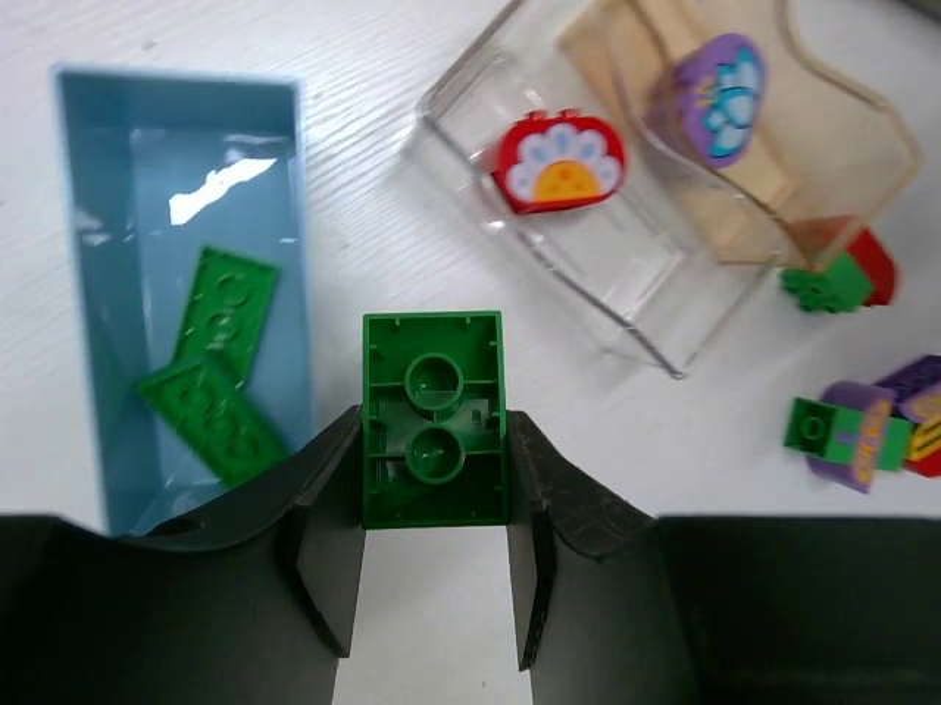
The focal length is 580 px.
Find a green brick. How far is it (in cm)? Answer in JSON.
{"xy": [435, 470], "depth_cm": 13.0}
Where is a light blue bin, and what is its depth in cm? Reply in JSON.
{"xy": [184, 162], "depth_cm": 24.6}
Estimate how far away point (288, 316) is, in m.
0.27
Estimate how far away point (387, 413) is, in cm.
13.6
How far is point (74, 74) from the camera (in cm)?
17.5
